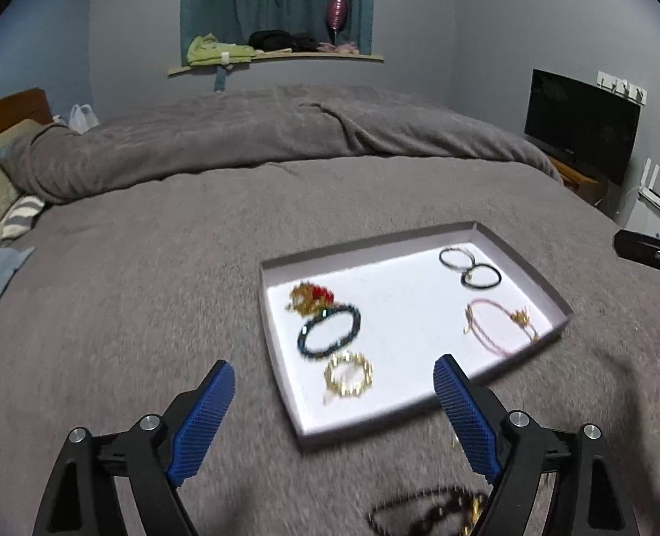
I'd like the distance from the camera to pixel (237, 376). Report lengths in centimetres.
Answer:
Looks like 22.5 centimeters.
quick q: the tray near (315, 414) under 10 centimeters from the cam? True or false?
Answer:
False.
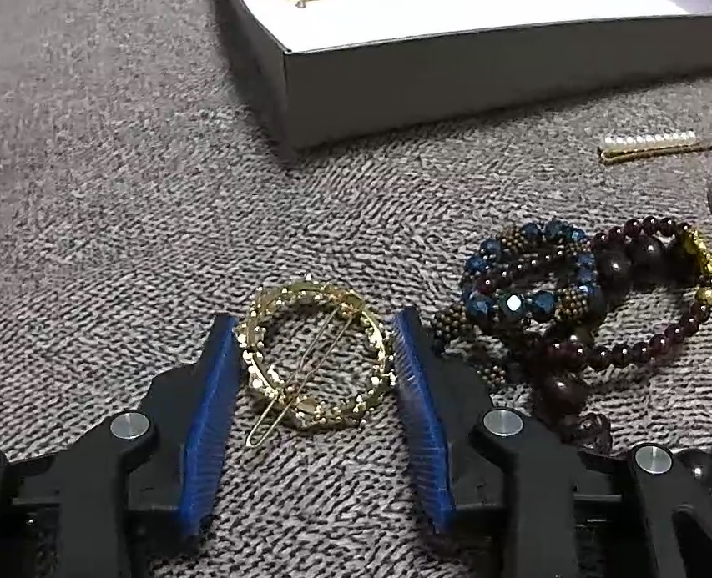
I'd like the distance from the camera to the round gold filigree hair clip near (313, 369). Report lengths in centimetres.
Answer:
Looks like 11.6 centimeters.
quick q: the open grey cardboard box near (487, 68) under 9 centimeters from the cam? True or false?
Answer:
False.
